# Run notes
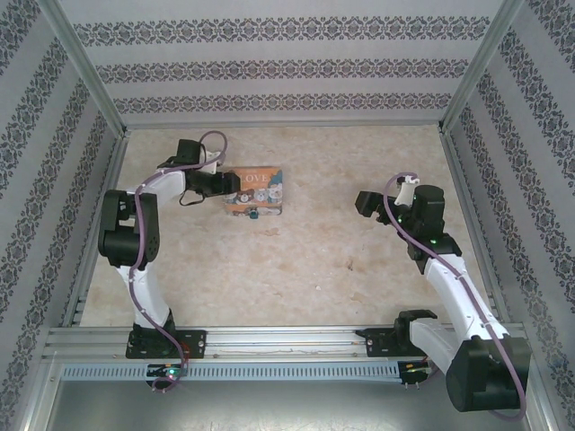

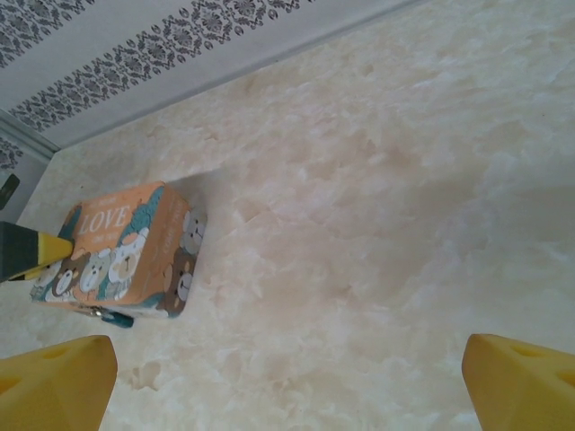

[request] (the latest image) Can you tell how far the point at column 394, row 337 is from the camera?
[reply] Its depth is about 25.2 centimetres.
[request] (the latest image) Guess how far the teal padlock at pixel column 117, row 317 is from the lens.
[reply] It's about 38.5 centimetres away.
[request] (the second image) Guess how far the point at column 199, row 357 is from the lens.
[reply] Maybe 32.7 centimetres.
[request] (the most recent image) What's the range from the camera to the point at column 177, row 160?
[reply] The point at column 177, row 160 sits about 51.4 centimetres away.
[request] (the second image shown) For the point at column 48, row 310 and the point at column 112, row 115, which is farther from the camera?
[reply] The point at column 112, row 115 is further away.
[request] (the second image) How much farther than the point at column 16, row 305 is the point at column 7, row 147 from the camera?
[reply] 23.0 centimetres more distance.
